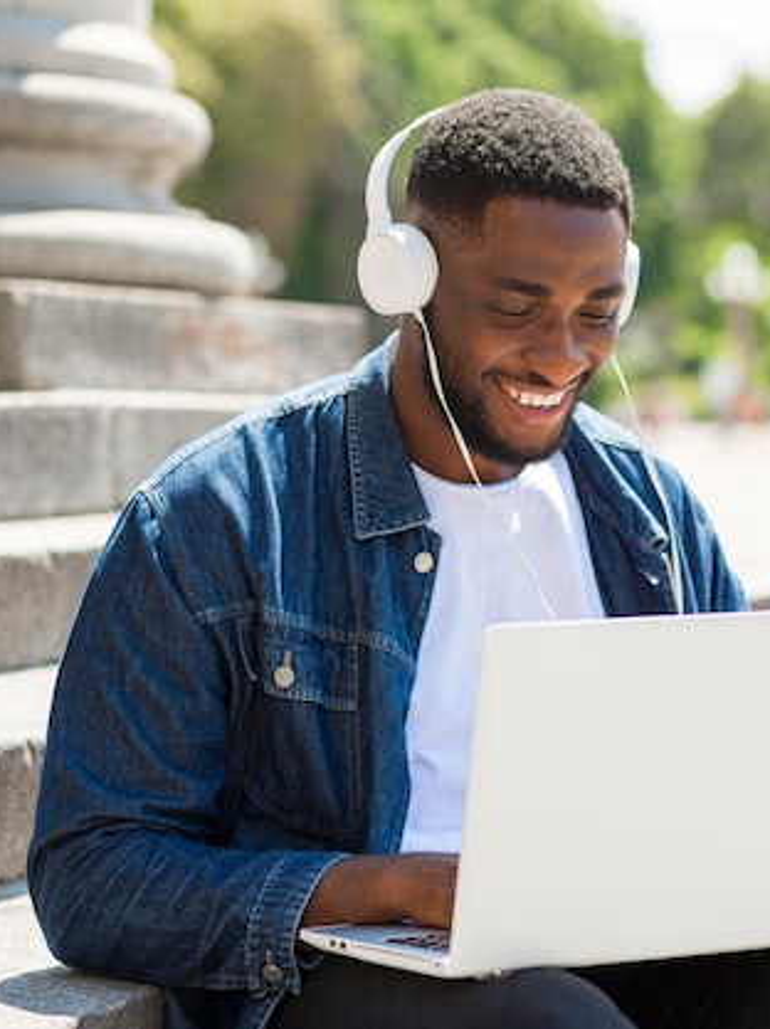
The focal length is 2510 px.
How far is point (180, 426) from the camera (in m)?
5.680
